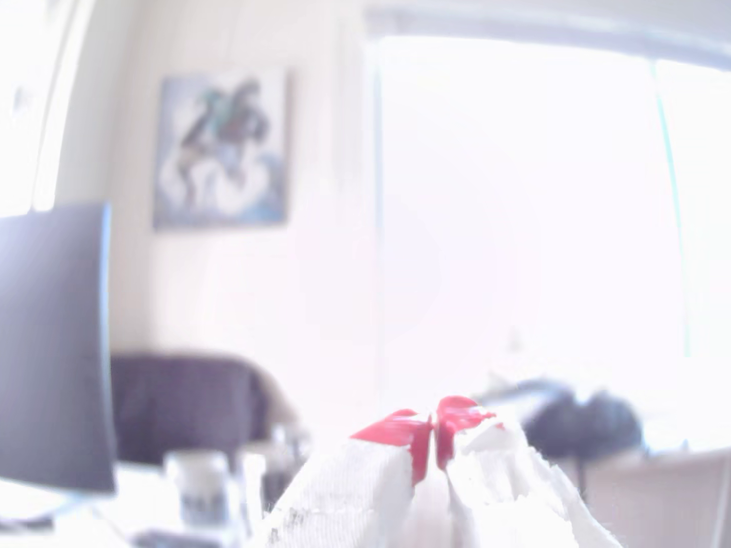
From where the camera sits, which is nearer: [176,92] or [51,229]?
[51,229]

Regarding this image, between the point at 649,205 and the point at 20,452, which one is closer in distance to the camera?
the point at 20,452

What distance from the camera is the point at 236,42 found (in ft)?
3.50

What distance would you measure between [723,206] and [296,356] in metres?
0.87

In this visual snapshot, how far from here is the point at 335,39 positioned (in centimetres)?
107.2

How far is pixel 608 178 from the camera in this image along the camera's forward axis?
3.485ft

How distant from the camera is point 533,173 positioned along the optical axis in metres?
1.06

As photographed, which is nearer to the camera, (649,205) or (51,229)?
(51,229)

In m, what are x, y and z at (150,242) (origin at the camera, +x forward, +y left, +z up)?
(1.026, 0.371, 0.056)

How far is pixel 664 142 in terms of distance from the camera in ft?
3.52

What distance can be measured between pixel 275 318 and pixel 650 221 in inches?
27.38

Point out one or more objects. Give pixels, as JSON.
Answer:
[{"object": "window", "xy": [592, 210]}]

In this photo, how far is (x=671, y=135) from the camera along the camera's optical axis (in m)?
1.07

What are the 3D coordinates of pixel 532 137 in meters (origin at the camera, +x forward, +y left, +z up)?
(1.065, -0.296, 0.245)

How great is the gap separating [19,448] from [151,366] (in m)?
0.35

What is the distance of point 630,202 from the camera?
41.69 inches

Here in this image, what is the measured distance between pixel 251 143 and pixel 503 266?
47.8 centimetres

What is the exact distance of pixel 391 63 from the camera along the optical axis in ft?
3.51
